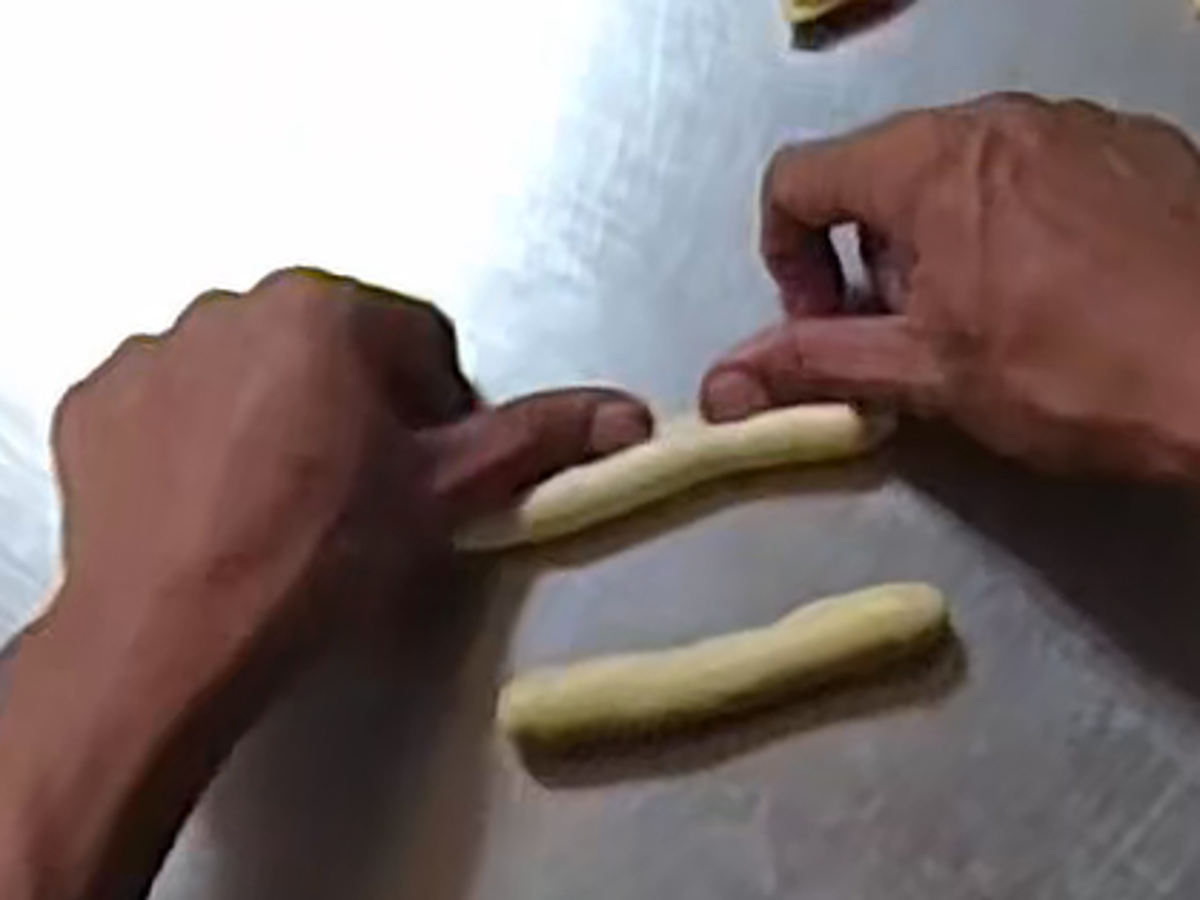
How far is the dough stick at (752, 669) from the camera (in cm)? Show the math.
Endpoints: (500, 731), (950, 617)
True size ≈ 10.8 cm
Size in the image = √((950 - 500)² + (731 - 617)²) = 464 px
Focal length ≈ 1950 px
Distance from the camera = focal length × true size / size in the image = 1950 × 10.8 / 464 = 45.4 cm
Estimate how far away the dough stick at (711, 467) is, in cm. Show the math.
Endpoints: (508, 521), (878, 419)
True size ≈ 9.5 cm
Size in the image = √((878 - 508)² + (521 - 419)²) = 384 px
Distance from the camera = focal length × true size / size in the image = 1950 × 9.5 / 384 = 48.2 cm
